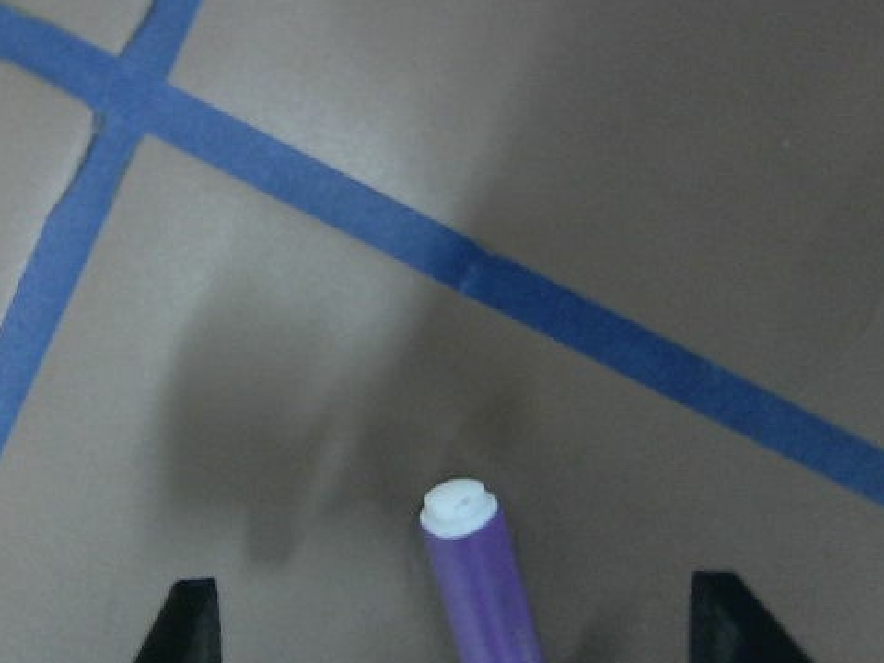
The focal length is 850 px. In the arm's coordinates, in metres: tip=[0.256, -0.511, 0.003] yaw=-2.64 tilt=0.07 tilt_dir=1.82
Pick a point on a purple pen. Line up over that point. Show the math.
Purple pen: pixel (463, 523)
Going straight down, the gripper lands at: (449, 590)
Error right in the image ≈ 0.002 m
Error up in the image ≈ 0.015 m
Image right, in the arm's axes = (cos(yaw), sin(yaw)) = (cos(-2.64), sin(-2.64)) = (-0.877, -0.481)
Image up, in the arm's axes = (-sin(yaw), cos(yaw)) = (0.481, -0.877)
Move = error right * image right + error up * image up = 0.002 * (-0.877, -0.481) + 0.015 * (0.481, -0.877) = (0.005, -0.014) m
New position = tip + move = (0.256, -0.511) + (0.005, -0.014) = (0.261, -0.525) m
Length of the move = sqrt(0.005^2 + (-0.014)^2) = 0.015 m
Lined up before moving (within 0.02 m)? 0.015 < 0.02, so yes
